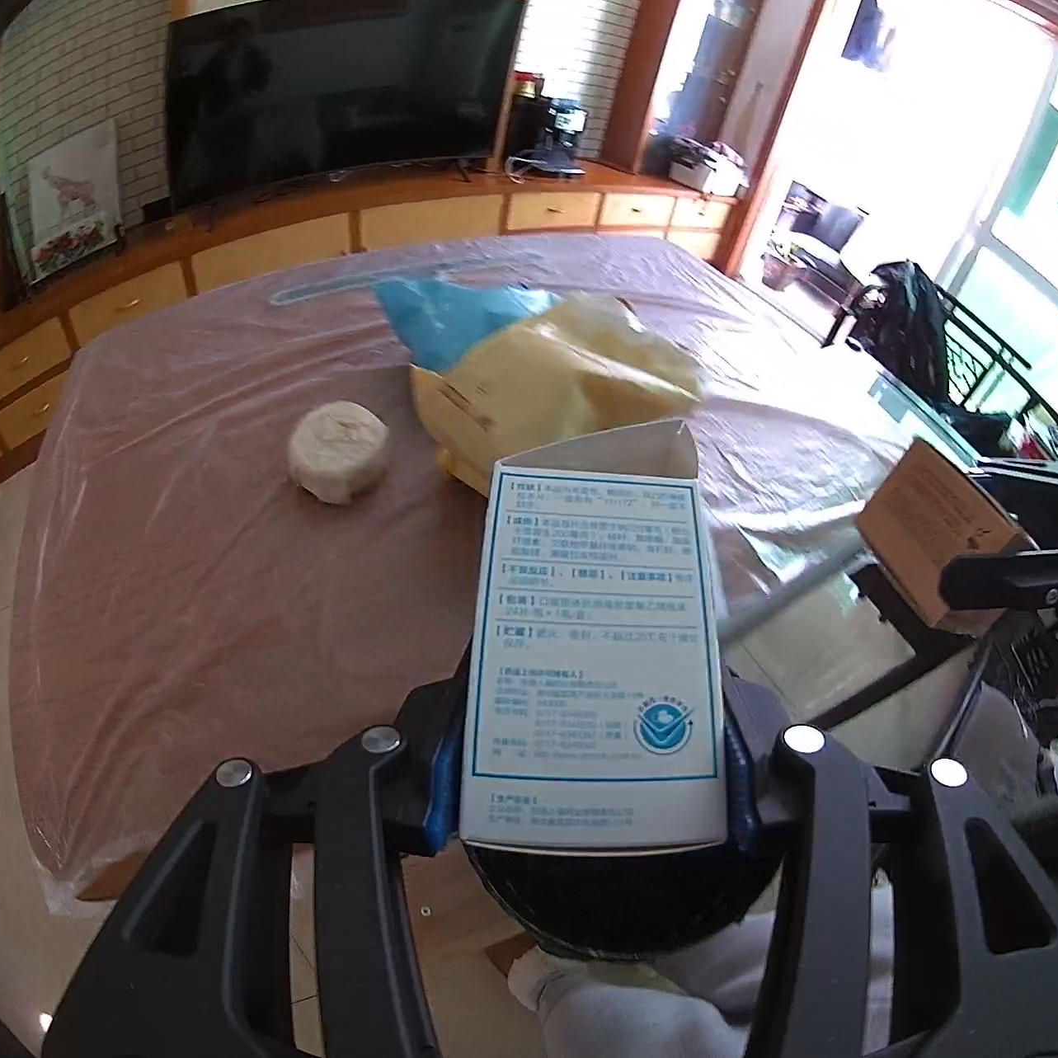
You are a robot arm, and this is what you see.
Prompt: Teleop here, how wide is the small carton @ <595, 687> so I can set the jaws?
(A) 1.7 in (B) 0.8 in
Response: (A) 1.7 in

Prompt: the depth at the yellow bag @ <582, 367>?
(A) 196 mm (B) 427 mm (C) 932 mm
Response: (A) 196 mm

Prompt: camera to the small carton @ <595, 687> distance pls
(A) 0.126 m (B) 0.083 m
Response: (B) 0.083 m

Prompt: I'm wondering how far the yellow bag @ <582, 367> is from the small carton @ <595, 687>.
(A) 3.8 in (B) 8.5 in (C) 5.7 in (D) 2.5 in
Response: (C) 5.7 in

